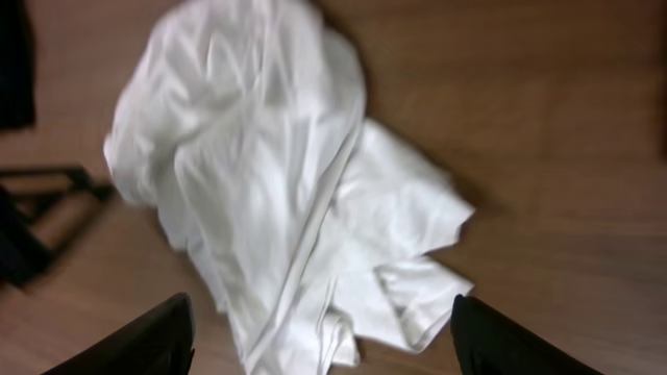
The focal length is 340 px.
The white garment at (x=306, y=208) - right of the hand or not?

no

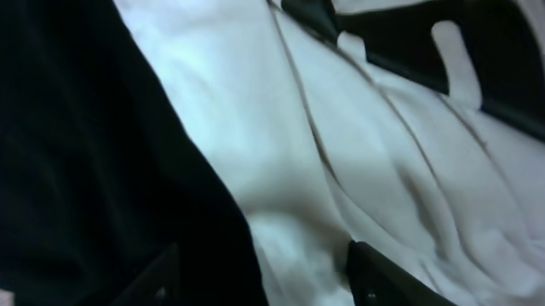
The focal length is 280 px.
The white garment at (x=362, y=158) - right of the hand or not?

yes

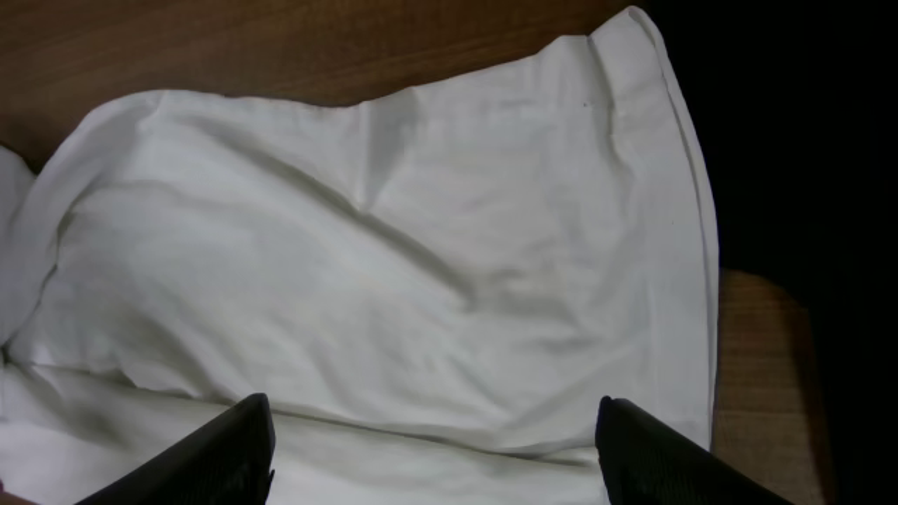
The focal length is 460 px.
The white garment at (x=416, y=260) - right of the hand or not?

no

